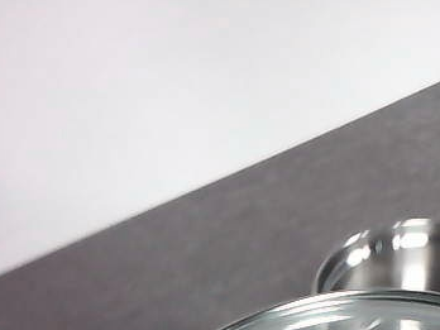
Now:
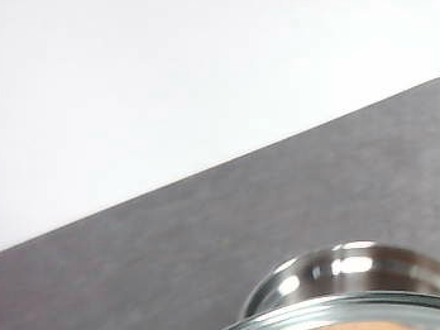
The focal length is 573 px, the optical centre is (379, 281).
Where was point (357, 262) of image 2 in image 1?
[415, 238]
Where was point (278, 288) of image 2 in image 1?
[346, 260]
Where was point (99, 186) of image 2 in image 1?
[180, 172]
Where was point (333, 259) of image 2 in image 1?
[393, 236]
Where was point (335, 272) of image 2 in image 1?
[395, 247]
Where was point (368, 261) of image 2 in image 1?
[425, 237]
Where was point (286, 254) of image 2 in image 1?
[349, 232]
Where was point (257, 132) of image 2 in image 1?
[319, 118]
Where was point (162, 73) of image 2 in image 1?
[234, 67]
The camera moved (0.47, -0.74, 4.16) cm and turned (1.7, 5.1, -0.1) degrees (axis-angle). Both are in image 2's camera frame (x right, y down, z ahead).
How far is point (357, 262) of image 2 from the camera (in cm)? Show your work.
Match in image 1: (415, 238)
Lens distortion: small
With the camera's turn undone = (415, 238) rotated by (-1.7, -5.1, 0.1) degrees = (364, 255)
Disparity in x = 364 - 357 = 7 px, too small to triangulate
Depth by eye: about 39.5 cm
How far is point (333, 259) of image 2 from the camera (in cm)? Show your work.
Match in image 1: (393, 236)
Lens distortion: small
With the camera's turn undone = (393, 236) rotated by (-1.7, -5.1, 0.1) degrees = (342, 253)
Disparity in x = 342 - 333 = 9 px, too small to triangulate
Depth by eye: about 38.7 cm
